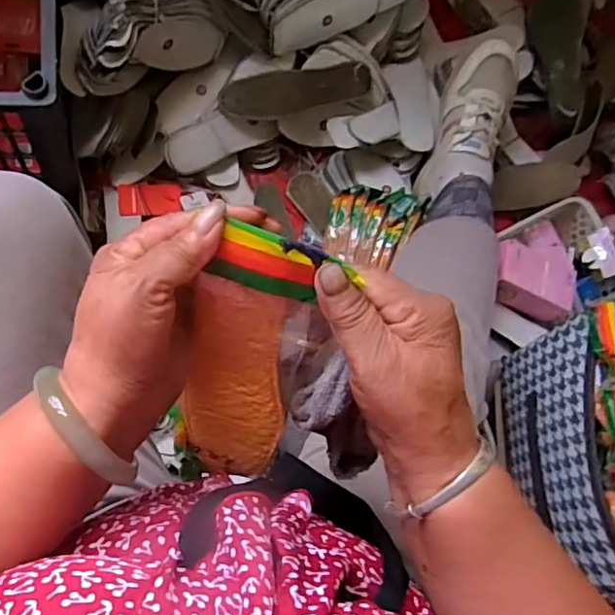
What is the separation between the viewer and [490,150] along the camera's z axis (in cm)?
90.1

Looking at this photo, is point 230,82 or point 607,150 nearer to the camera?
point 230,82

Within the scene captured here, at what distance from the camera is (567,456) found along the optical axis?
2.034 ft

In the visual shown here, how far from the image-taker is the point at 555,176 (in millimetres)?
983

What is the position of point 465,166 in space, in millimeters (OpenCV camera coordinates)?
(207, -187, 888)

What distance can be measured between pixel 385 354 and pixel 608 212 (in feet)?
2.977

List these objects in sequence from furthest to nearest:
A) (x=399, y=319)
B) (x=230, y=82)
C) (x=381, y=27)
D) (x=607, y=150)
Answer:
(x=607, y=150)
(x=381, y=27)
(x=230, y=82)
(x=399, y=319)

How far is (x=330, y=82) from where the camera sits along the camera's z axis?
0.914 metres

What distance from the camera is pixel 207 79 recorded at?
89.2 cm

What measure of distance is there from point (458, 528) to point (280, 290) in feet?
0.484

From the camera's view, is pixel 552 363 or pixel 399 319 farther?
pixel 552 363

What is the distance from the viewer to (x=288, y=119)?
90.1 centimetres

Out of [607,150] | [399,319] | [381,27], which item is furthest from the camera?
[607,150]

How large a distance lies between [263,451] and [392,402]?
0.397 feet

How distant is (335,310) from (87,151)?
0.626 m

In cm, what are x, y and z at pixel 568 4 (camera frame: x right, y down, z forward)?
(37.2, -44.0, 101.4)

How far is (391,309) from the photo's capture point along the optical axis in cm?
29.8

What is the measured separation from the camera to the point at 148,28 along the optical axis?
754mm

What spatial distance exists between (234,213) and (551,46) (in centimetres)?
91.7

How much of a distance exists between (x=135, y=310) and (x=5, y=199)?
0.599ft

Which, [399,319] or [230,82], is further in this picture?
[230,82]

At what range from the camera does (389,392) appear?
0.284 metres

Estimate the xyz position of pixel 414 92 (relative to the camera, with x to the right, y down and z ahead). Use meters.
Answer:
(0.157, -0.335, 1.025)
